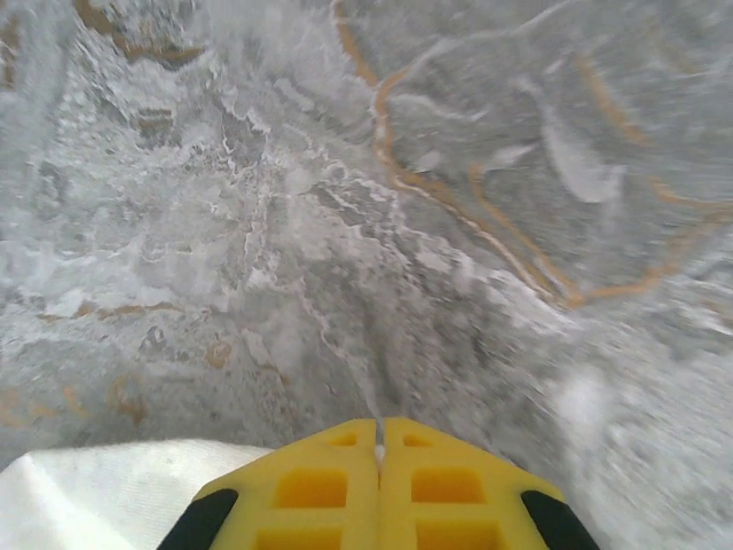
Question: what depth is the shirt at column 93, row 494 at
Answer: 13.7 centimetres

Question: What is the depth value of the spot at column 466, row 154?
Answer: 12.9 centimetres

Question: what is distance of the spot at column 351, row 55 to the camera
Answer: 12.9 centimetres

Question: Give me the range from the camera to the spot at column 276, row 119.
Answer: 13.3 centimetres

